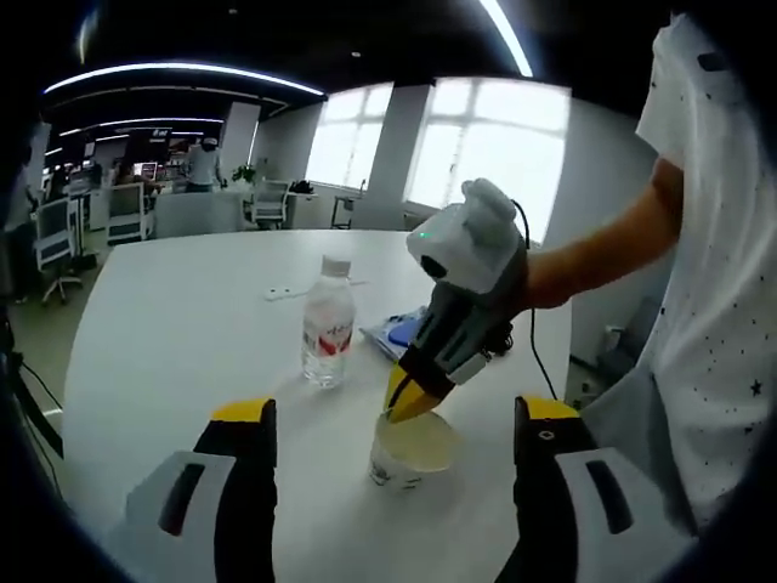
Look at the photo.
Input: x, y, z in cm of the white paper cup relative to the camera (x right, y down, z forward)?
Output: 1.5, 12.6, 17.1
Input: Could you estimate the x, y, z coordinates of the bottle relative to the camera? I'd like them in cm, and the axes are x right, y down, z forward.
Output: -7.0, 2.3, 27.1
